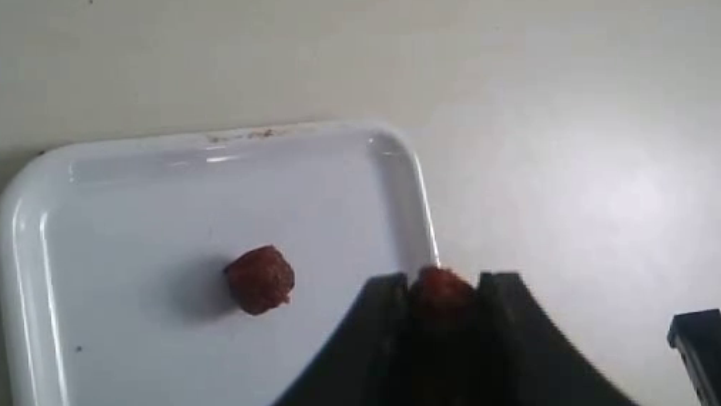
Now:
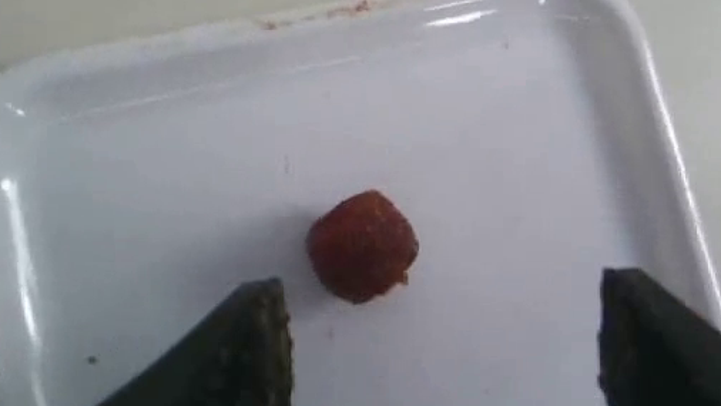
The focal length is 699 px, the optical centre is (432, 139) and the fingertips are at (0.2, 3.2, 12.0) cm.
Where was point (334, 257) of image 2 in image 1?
[251, 282]
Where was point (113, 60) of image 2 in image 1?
[117, 152]
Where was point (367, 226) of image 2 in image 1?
[272, 265]
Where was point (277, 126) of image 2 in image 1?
[209, 202]
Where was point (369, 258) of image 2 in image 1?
[273, 283]
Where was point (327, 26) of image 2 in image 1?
[248, 143]
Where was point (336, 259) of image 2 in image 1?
[253, 284]
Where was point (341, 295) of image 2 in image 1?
[246, 309]
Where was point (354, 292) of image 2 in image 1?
[257, 307]
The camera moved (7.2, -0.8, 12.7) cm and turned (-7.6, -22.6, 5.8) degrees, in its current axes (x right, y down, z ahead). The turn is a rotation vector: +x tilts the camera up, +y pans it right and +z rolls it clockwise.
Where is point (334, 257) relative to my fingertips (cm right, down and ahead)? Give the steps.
In image 1: (251, 282)
Lens distortion: small
With the camera's turn undone = (251, 282) rotated by (7.6, 22.6, -5.8) degrees = (542, 188)
Shift in x = 542 - 334 = 208 px
Pixels from centre = 542 - 432 = 110 px
Depth = (focal length * move right - pixels from centre * move ahead) / shift = (699 * 7.2 - 110 * 12.7) / 208 = (5032.8 - 1397) / 208 = 3635.8 / 208 = 17.5 cm
Right of the camera = (x - centre x) * depth / focal length = (334 - 432) * 17.5 / 699 = -2.5 cm
Down from the camera = (y - centre y) * depth / focal length = (257 - 139) * 17.5 / 699 = 3.0 cm
Offset = (right, down, depth) - fingertips = (-2.5, 3.0, 17.5) - (0.2, 3.2, 12.0) = (-2.7, -0.2, 5.5) cm
Is that point where the fingertips would close? no
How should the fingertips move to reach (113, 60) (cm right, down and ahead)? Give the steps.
In image 1: (117, 152)
Lens distortion: small
With the camera's turn undone = (117, 152) rotated by (7.6, 22.6, -5.8) degrees = (409, 77)
Shift in x = 409 - 113 = 296 px
Pixels from centre = 409 - 432 = -23 px
Depth = (focal length * move right - pixels from centre * move ahead) / shift = (699 * 7.2 - (-23) * 12.7) / 296 = (5032.8 - (-292.1)) / 296 = 5324.9 / 296 = 18.0 cm
Right of the camera = (x - centre x) * depth / focal length = (113 - 432) * 18.0 / 699 = -8.2 cm
Down from the camera = (y - centre y) * depth / focal length = (60 - 139) * 18.0 / 699 = -2.0 cm
Offset = (right, down, depth) - fingertips = (-8.2, -2.0, 18.0) - (0.2, 3.2, 12.0) = (-8.4, -5.2, 6.0) cm
Is that point where the fingertips would close? no
